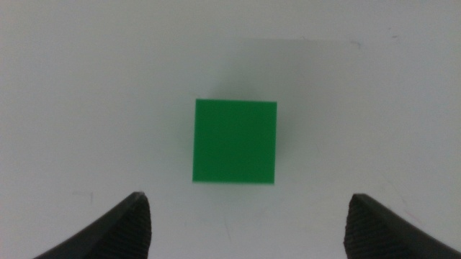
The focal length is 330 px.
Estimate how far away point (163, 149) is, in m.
0.242
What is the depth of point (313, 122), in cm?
24.5
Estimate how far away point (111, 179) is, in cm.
24.1
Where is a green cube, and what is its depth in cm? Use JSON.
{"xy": [235, 141], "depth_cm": 19.3}
